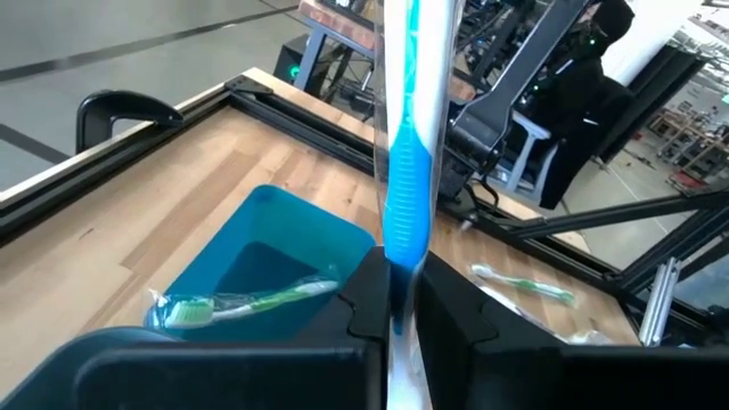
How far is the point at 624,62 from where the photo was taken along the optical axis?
4344mm

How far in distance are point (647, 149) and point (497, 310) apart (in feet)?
19.409

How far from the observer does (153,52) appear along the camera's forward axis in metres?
2.450

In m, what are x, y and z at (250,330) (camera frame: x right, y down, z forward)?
(-0.097, 0.102, 0.306)

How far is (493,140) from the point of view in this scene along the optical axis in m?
0.522

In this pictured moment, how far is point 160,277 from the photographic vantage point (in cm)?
30.9

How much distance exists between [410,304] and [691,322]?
0.826m

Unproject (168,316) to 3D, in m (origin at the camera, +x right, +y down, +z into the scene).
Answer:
(-0.117, 0.064, 0.216)

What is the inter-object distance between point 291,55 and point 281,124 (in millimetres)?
1678

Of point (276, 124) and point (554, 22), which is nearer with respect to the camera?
point (554, 22)

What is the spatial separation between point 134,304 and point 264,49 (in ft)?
11.510

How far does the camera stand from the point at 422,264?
0.301 ft

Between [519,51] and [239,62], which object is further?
[239,62]

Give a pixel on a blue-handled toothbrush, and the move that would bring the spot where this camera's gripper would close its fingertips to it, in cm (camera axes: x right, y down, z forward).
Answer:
(407, 194), offset (-0.1, -2.2, -2.5)

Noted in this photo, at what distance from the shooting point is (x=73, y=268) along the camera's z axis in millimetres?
284

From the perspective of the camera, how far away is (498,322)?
0.064 meters

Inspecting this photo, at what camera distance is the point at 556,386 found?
0.037 m

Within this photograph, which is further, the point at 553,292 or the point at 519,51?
the point at 553,292
